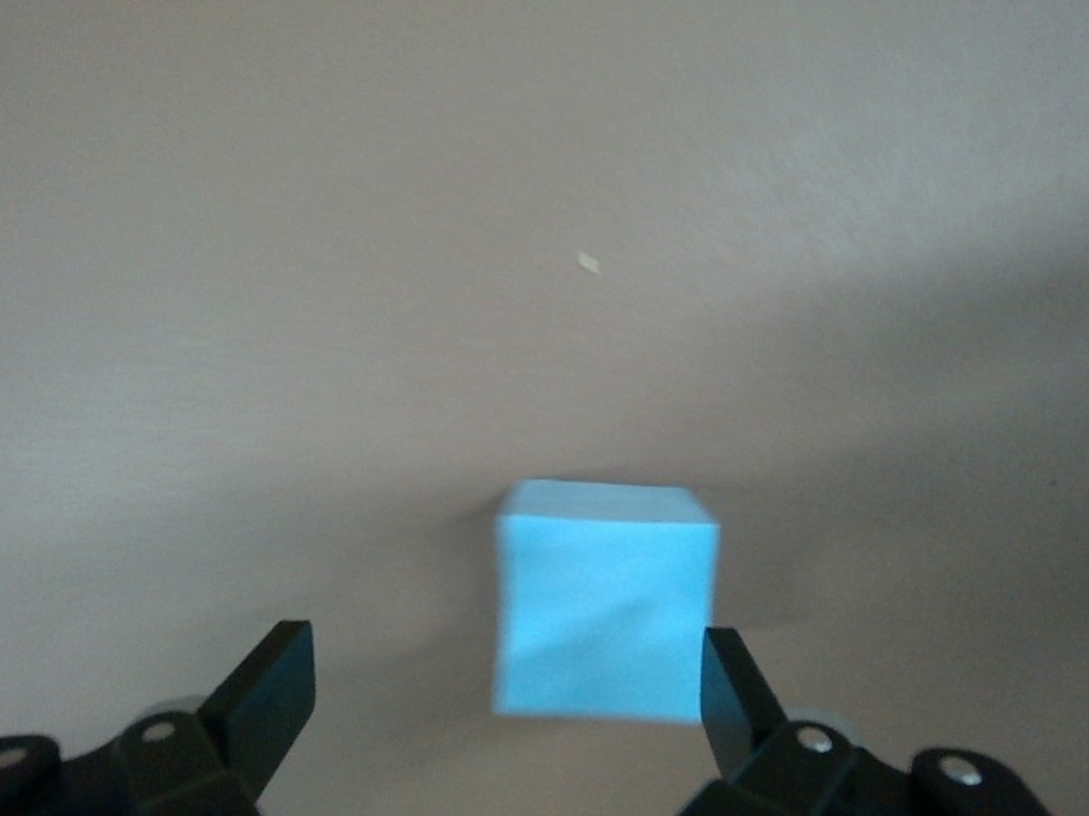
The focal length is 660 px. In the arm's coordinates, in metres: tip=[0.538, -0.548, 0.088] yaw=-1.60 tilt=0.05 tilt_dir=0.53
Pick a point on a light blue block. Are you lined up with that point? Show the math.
Light blue block: pixel (604, 600)
Spot straight below the gripper: (516, 625)
Error right in the image ~ 0.025 m
Error up in the image ~ 0.008 m
Image right, in the arm's axes = (cos(yaw), sin(yaw)) = (cos(-1.60), sin(-1.60)) = (-0.029, -1.000)
Image up, in the arm's axes = (-sin(yaw), cos(yaw)) = (1.000, -0.029)
Move = error right * image right + error up * image up = 0.025 * (-0.029, -1.000) + 0.008 * (1.000, -0.029) = (0.007, -0.025) m
Target = tip + move = (0.538, -0.548) + (0.007, -0.025) = (0.545, -0.573) m
Length of the move = sqrt(0.007**2 + (-0.025)**2) = 0.026 m
Lined up (within 0.02 m)? 0.026 >= 0.02, so no
